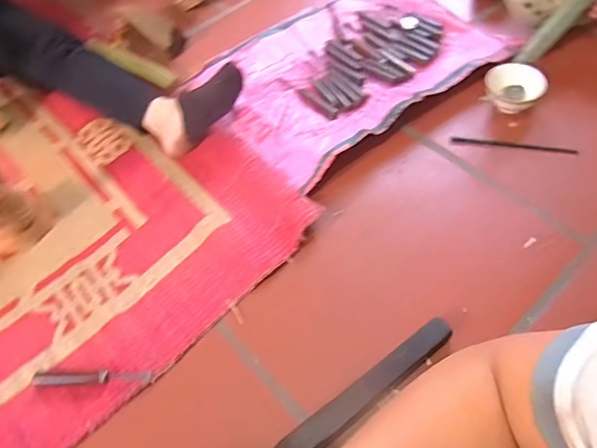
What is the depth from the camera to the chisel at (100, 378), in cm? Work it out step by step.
Opposite edges: (31, 380), (154, 377)
Real span across the line of sight ≈ 18.6 cm
Span in the image = √((154 − 31)² + (380 − 377)²) = 123 px
Focal length ≈ 480 px
Distance = focal length × real span / span in the image = 480 × 18.6 / 123 = 72.6 cm
